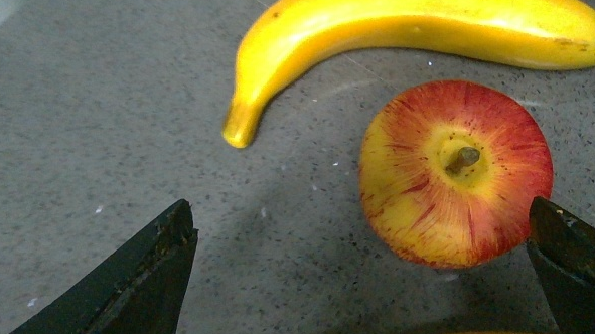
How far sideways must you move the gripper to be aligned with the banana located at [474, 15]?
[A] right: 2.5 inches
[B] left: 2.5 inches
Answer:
[A] right: 2.5 inches
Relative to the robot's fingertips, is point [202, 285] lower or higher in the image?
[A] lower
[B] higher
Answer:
[A] lower
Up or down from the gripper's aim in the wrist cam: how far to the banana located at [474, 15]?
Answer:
Up: 0.7 inches.
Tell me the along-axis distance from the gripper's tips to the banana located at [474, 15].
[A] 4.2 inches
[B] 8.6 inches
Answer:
[A] 4.2 inches
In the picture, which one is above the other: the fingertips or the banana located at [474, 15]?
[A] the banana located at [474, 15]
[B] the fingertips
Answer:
[A] the banana located at [474, 15]
